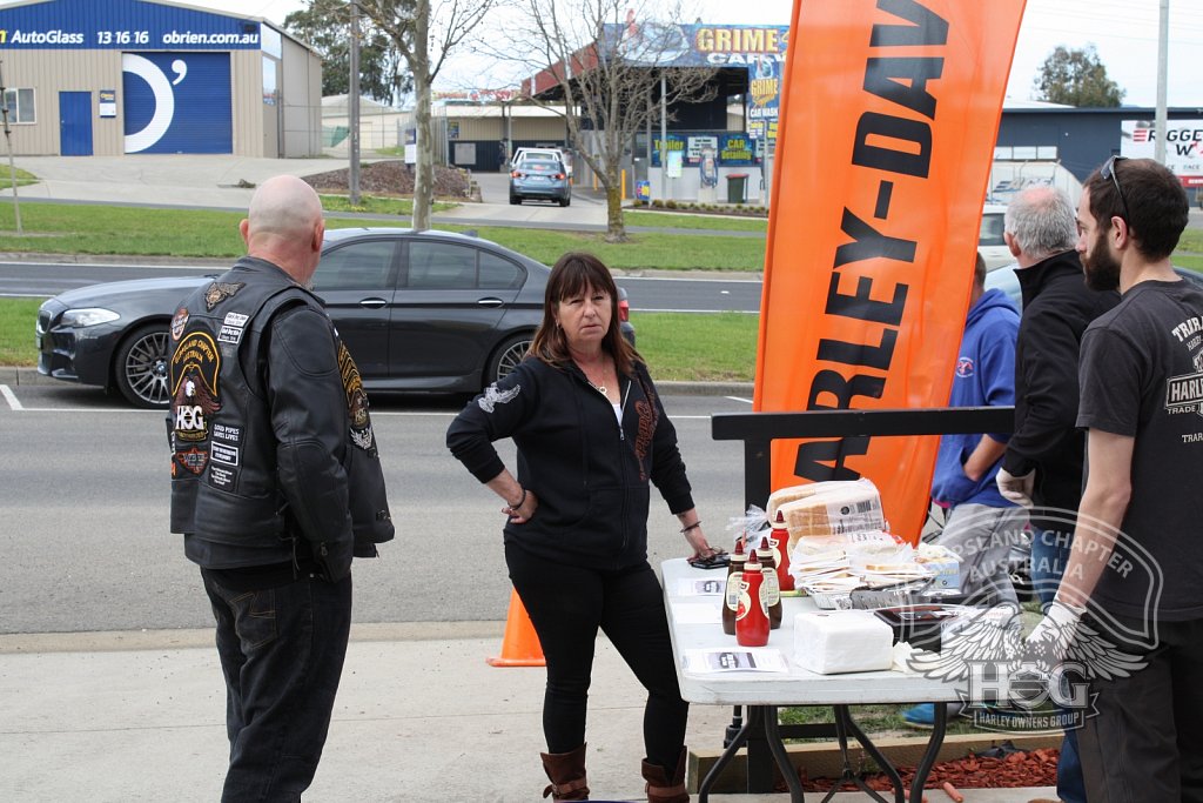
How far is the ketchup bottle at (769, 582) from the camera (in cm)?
346.9
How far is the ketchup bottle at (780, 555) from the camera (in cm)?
381.2
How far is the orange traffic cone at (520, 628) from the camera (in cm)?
565.6
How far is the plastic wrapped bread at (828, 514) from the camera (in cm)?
402.7
